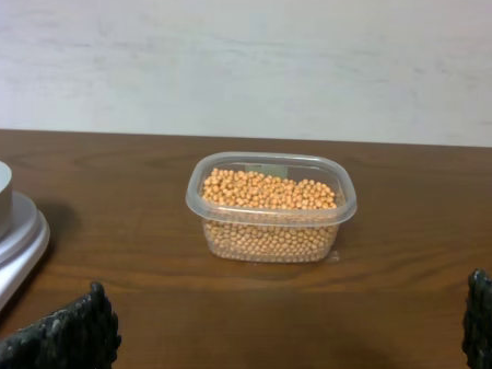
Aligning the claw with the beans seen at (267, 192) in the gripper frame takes 16 millimetres to the left and 80 millimetres down.
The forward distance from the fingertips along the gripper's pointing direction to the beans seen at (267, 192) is 256 millimetres.
